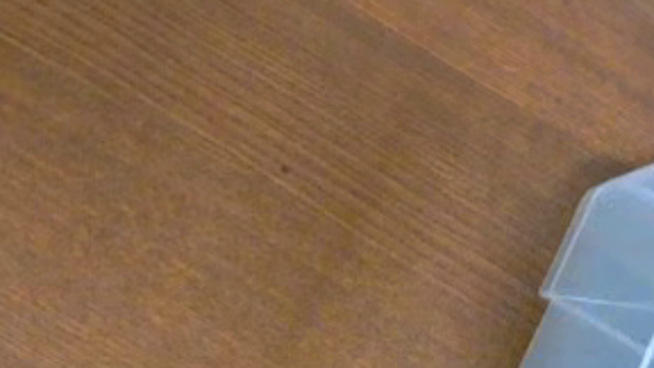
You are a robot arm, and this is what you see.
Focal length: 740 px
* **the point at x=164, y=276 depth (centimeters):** 35
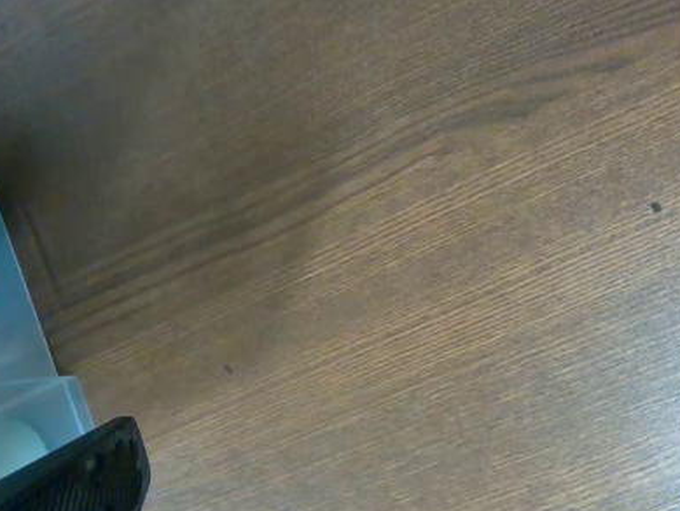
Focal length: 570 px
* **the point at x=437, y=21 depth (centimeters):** 29
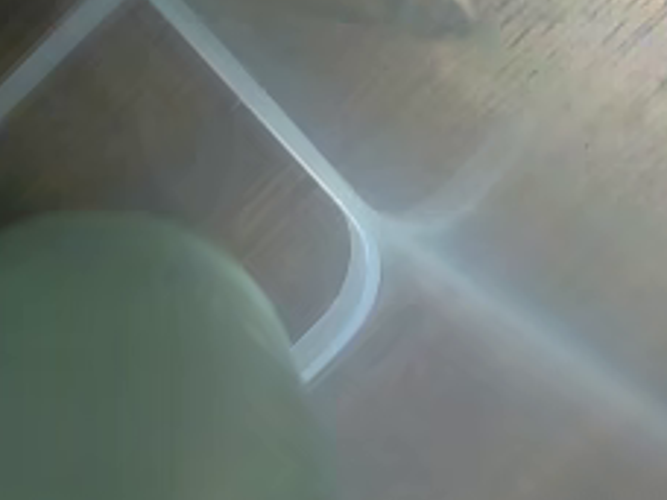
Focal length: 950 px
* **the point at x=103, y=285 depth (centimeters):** 15
